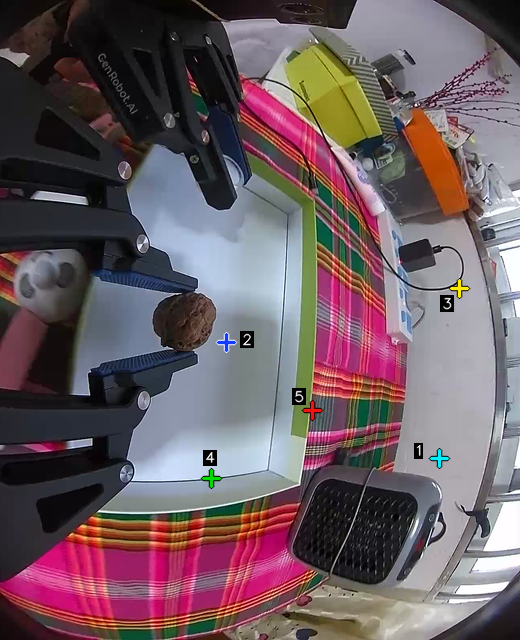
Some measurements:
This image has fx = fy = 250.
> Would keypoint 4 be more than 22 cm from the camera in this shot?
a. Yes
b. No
b
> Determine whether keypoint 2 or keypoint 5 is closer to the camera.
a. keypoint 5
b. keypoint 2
b
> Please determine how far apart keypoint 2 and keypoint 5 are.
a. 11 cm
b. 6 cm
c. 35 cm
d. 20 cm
a
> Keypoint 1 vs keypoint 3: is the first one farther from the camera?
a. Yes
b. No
b
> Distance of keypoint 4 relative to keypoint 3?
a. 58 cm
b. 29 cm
a
